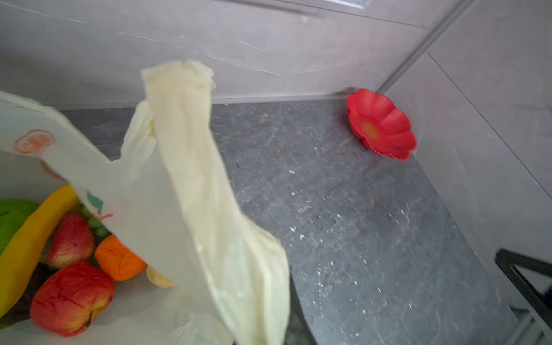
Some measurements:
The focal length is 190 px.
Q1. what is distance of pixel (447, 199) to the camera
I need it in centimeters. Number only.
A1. 61.1

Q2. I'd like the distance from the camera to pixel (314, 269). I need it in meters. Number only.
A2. 0.394

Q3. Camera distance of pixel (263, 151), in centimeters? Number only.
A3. 48.0

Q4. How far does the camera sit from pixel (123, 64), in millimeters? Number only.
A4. 372

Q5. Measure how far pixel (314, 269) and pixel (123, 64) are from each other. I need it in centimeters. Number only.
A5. 53.3

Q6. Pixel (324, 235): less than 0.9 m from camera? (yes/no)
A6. Yes

